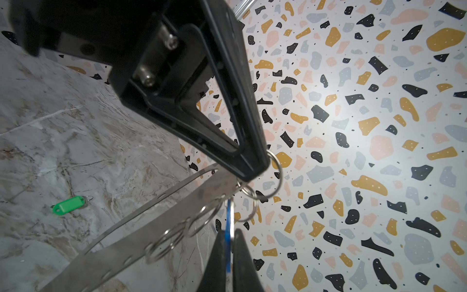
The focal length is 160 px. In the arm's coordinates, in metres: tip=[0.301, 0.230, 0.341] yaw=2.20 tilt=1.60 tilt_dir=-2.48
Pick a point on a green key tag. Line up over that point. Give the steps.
Green key tag: at (76, 202)
Where the gripper would land: below the picture
Error right in the picture: about -0.091 m
Error up in the picture: about 0.189 m
Picture right, in the arm's axes = (cos(yaw), sin(yaw)) = (cos(2.20), sin(2.20)) = (-0.589, 0.808)
Picture up, in the arm's axes = (-sin(yaw), cos(yaw)) = (-0.808, -0.589)
Move = error right * picture right + error up * picture up = -0.091 * (-0.589, 0.808) + 0.189 * (-0.808, -0.589) = (-0.099, -0.185) m
Goal = tip + move = (0.301, 0.230) + (-0.099, -0.185) = (0.202, 0.045) m
Length of the move = sqrt((-0.099)^2 + (-0.185)^2) = 0.210 m
Already lined up (within 0.02 m)? 0.210 >= 0.02, so no
